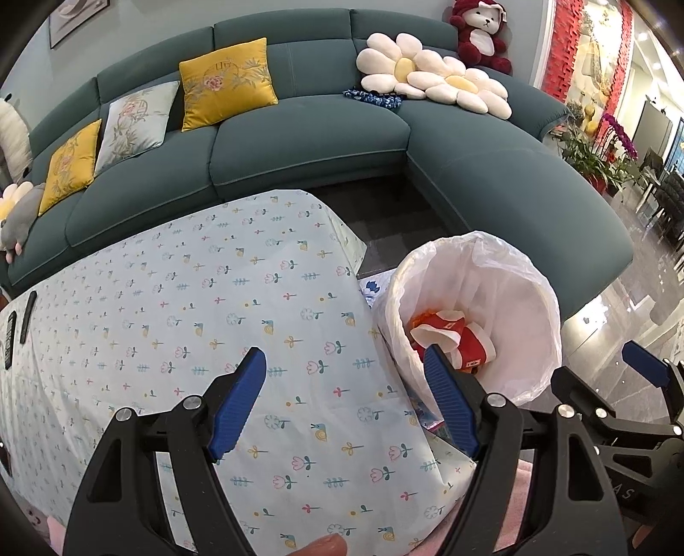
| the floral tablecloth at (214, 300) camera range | 32.8 centimeters |
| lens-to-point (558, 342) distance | 25.0 centimeters |
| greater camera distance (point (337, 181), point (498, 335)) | Point (337, 181) |
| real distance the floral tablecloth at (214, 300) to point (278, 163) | 57.7 centimeters |
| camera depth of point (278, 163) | 75.4 centimeters |
